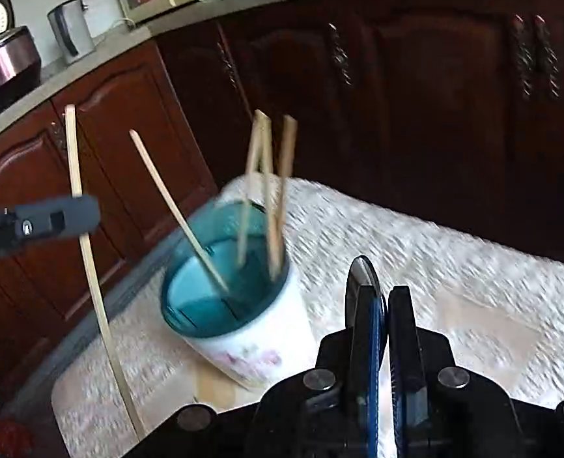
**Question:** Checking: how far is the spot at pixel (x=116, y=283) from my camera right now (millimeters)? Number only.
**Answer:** 1409

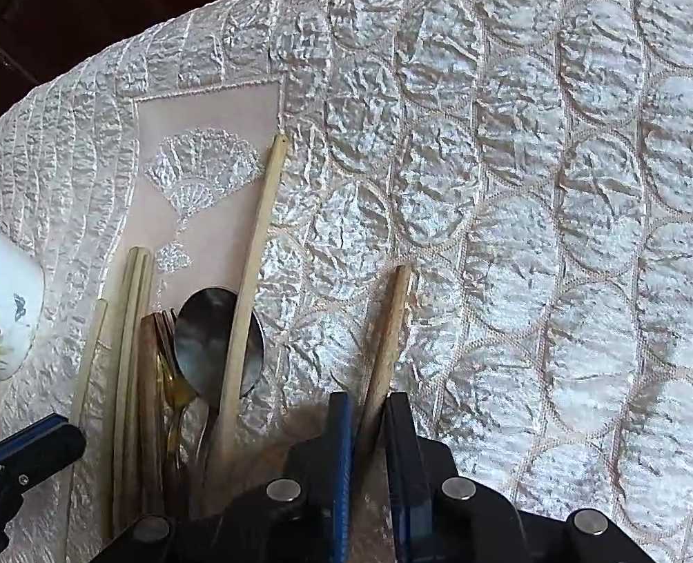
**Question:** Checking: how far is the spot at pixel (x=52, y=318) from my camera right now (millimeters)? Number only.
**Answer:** 210

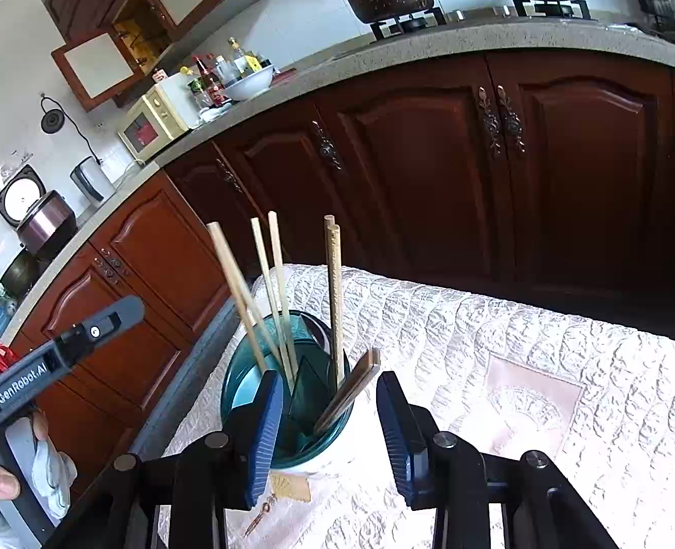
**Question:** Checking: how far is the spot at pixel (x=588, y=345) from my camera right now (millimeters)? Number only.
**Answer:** 207

